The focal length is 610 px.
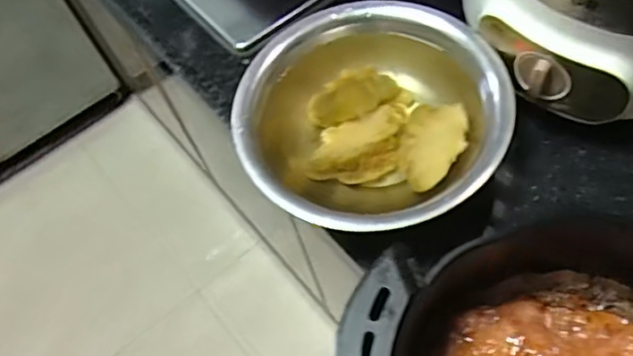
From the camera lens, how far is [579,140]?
0.54 metres

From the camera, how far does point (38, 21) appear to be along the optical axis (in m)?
1.32

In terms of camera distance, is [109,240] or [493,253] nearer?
[493,253]

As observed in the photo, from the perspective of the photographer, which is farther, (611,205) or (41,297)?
(41,297)

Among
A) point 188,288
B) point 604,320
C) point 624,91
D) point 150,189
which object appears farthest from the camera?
point 150,189

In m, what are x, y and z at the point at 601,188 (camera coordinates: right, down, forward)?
(0.250, 0.009, 0.513)

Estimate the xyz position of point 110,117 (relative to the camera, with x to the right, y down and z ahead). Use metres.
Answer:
(-0.509, -0.151, 1.604)

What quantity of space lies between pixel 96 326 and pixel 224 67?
932 mm

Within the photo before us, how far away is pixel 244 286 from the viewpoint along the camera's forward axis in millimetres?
1335

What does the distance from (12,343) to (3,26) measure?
651 mm

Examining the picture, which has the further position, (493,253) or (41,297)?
(41,297)

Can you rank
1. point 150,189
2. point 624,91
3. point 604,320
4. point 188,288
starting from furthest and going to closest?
1. point 150,189
2. point 188,288
3. point 624,91
4. point 604,320

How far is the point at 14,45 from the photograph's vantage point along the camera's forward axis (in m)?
1.33

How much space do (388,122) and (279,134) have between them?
0.10m

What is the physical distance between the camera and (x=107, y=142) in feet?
5.17

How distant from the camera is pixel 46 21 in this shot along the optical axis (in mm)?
1342

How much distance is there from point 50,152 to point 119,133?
17.0 cm

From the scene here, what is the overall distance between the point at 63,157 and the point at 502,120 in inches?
52.14

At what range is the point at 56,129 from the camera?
1551mm

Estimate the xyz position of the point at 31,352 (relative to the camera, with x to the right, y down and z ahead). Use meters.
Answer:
(-0.588, 0.365, 1.357)

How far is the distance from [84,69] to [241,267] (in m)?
0.59

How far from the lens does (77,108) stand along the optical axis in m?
1.55

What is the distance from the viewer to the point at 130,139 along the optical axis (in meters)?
1.55
